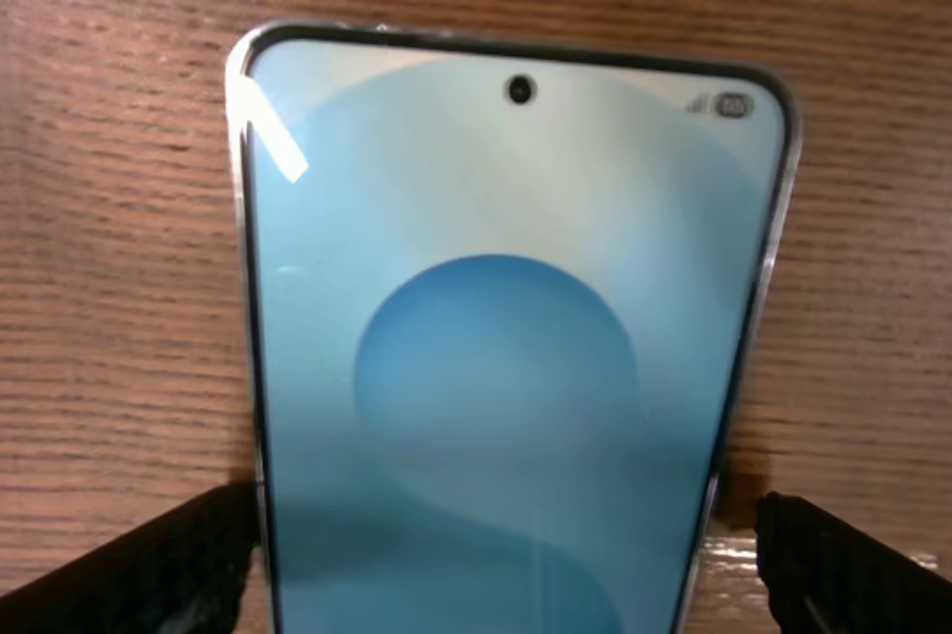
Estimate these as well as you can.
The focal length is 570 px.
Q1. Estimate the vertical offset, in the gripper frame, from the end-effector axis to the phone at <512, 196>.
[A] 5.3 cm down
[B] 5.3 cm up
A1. B

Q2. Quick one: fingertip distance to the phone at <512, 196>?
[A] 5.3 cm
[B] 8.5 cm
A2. A

